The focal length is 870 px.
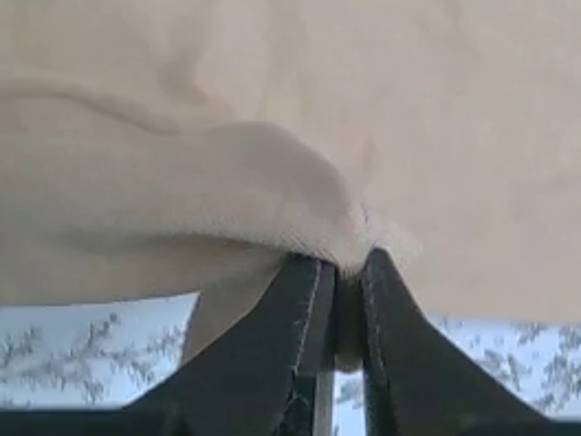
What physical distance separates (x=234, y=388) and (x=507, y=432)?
5.1 centimetres

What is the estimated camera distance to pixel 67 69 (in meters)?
0.270

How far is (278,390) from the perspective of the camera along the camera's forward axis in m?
0.086

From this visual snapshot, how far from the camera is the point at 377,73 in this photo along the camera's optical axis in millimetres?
321

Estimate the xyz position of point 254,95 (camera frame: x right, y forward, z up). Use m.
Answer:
(-0.012, 0.301, 0.043)

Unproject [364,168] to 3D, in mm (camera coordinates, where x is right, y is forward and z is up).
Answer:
(29, 333, 19)

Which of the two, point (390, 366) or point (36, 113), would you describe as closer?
point (390, 366)

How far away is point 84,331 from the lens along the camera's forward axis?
0.304m

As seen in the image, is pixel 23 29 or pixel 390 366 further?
pixel 23 29

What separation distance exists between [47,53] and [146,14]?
0.033 metres

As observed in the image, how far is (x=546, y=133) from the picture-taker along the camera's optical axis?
37.0 cm

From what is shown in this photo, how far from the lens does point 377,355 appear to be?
0.322 feet

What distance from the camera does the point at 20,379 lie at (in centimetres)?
30.0

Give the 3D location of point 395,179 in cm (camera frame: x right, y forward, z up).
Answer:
(4.2, 34.2, 1.6)

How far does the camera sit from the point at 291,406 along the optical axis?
3.45 inches

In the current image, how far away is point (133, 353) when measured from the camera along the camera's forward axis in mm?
316

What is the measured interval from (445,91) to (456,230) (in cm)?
6.2

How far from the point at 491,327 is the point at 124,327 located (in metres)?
0.174

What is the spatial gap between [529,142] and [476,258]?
56 mm

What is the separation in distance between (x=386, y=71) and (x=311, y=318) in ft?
0.737
